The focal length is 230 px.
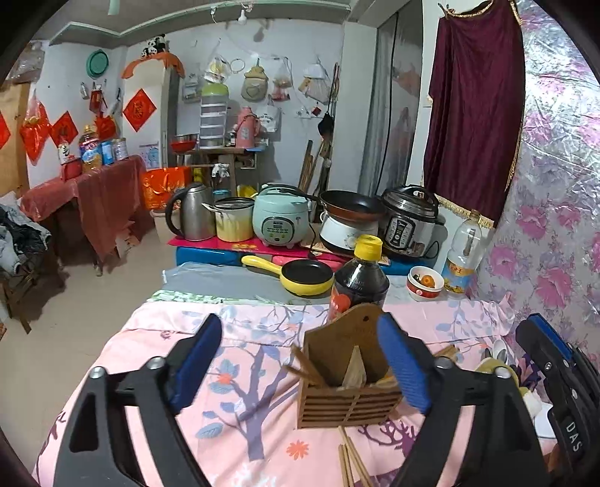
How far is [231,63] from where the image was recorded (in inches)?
62.65

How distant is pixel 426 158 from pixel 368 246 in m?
0.875

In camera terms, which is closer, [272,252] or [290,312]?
[290,312]

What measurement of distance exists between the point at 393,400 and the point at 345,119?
2.131 metres

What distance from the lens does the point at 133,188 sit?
1461 millimetres

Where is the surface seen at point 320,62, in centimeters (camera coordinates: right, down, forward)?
(18.5, -184.0, 162.2)

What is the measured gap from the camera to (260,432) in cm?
25.9

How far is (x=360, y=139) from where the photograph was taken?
1897mm

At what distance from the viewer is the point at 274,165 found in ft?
7.165

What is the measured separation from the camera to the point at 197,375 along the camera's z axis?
7.4 centimetres

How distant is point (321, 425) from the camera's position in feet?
0.895

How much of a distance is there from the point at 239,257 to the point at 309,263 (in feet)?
0.894

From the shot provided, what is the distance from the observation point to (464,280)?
1.956 ft

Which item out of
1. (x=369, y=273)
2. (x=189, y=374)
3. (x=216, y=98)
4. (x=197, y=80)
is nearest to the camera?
(x=189, y=374)

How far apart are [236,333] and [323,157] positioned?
1994 millimetres

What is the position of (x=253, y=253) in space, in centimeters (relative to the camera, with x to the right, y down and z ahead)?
(-17.2, -0.8, 82.8)

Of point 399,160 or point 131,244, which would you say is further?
point 399,160

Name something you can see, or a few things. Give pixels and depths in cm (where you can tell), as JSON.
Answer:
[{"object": "slatted wooden utensil holder", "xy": [346, 401], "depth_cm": 24.7}, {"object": "yellow pan", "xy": [306, 275], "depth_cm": 64.3}, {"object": "dark sauce bottle", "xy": [359, 284], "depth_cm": 27.4}, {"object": "pink flowered tablecloth", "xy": [244, 430], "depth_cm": 25.8}, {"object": "small bowl", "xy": [425, 282], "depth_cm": 63.4}, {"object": "clear bottle", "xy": [461, 258]}]
